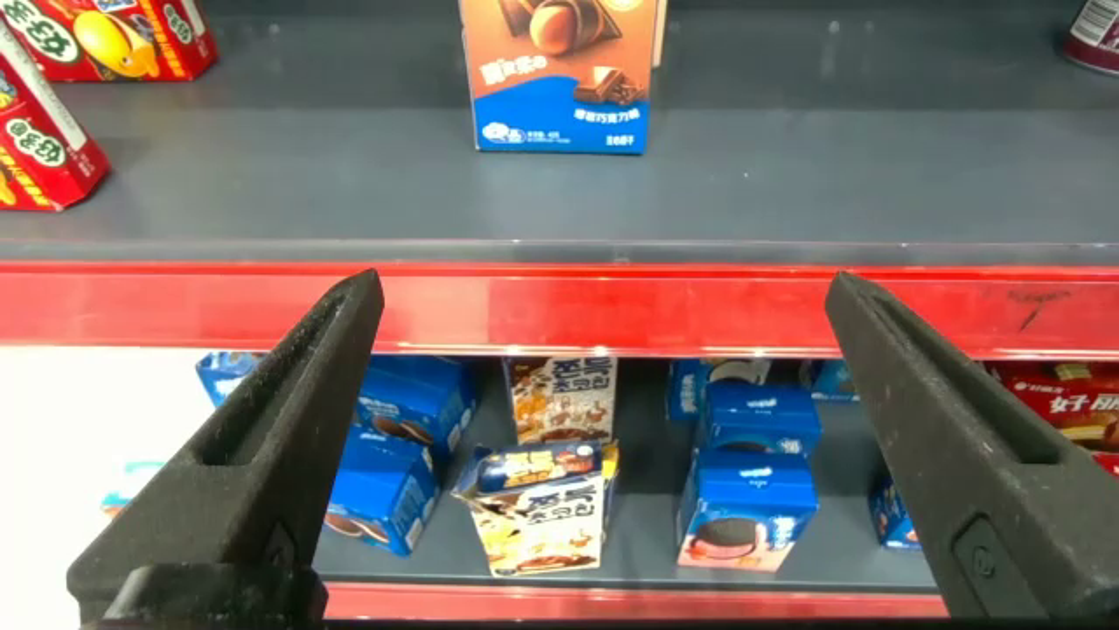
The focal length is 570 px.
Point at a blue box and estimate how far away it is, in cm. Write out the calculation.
Position in the image: (560, 70)
Opposite edges: (469, 77), (651, 77)
Size in the image = 651 − 469 = 182 px
Physical size ≈ 8.1 cm
Depth = focal length × physical size / size in the image = 570 × 8.1 / 182 = 25.4 cm
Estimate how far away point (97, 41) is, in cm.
31.9
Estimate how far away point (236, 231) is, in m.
0.239
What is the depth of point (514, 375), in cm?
52.1
